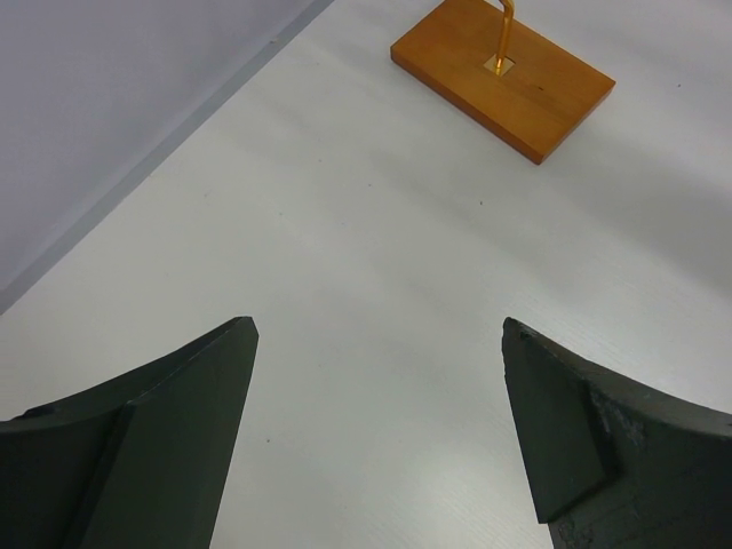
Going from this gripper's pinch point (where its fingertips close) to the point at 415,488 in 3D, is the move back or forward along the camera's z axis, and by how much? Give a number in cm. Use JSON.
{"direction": "forward", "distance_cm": 21.9}

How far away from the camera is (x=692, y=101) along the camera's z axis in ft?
1.52

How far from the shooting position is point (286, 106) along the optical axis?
50.5 centimetres

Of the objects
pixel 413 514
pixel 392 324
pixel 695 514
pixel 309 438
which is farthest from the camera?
pixel 392 324

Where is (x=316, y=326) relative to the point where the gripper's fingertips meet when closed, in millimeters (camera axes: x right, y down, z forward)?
(-53, 29, 271)

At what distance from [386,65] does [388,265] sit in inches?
9.63

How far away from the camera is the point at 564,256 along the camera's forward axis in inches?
16.55

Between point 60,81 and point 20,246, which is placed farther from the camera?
point 20,246

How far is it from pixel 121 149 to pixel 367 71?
0.29 m

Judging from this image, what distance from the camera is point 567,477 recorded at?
9.5 centimetres

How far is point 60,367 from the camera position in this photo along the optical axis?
42.9 cm

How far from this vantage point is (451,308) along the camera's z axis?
41.4 cm

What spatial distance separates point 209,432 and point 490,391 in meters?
0.32

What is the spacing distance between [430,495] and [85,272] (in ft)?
1.32

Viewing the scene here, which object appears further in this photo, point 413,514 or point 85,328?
point 85,328

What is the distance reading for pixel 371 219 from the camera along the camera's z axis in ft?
1.48

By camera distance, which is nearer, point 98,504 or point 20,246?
point 98,504

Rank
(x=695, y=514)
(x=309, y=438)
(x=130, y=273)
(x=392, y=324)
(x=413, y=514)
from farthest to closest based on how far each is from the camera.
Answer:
(x=130, y=273) > (x=392, y=324) > (x=309, y=438) > (x=413, y=514) > (x=695, y=514)

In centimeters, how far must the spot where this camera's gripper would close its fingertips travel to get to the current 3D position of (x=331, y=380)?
26.7

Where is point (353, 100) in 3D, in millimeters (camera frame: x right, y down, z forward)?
(-20, -196, 500)

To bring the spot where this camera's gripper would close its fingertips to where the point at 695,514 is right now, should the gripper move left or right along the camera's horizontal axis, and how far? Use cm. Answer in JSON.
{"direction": "right", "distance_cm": 4.2}

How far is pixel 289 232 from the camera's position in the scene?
0.45 metres

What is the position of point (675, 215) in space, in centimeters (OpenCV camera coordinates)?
(29.1, -5.7, 42.4)

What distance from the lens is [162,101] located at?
1.626 ft

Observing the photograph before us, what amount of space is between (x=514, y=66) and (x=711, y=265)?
275 mm

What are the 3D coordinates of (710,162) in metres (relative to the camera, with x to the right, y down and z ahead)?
(0.336, -0.111, 0.438)

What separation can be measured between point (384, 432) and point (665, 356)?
252mm
